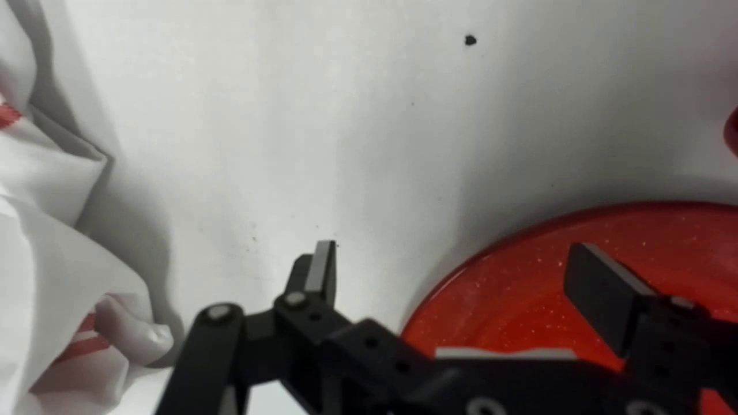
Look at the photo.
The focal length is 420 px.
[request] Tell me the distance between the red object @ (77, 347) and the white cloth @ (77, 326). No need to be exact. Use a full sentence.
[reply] The direct distance between the red object @ (77, 347) and the white cloth @ (77, 326) works out to 24 millimetres.
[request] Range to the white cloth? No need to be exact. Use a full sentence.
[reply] The distance from the camera to the white cloth is 219 millimetres.
